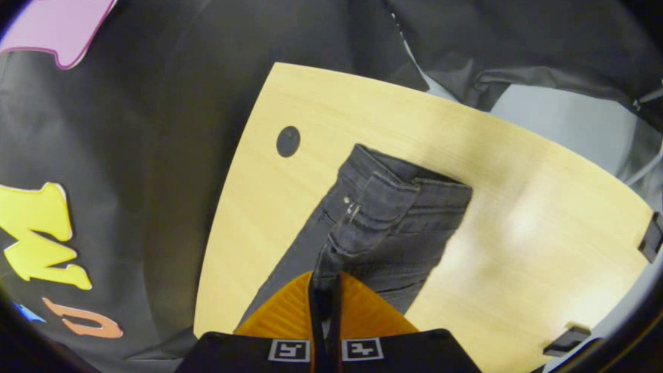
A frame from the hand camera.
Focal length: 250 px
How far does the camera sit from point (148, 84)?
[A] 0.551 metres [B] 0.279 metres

B

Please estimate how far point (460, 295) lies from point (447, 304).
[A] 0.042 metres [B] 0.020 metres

B

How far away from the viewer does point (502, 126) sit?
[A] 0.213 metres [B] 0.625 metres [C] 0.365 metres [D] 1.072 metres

A

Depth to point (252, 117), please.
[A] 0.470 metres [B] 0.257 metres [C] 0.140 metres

A

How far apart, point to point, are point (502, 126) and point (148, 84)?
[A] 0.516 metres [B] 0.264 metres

A

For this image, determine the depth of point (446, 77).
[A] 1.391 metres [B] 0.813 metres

B

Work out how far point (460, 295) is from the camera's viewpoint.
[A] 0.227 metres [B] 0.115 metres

A

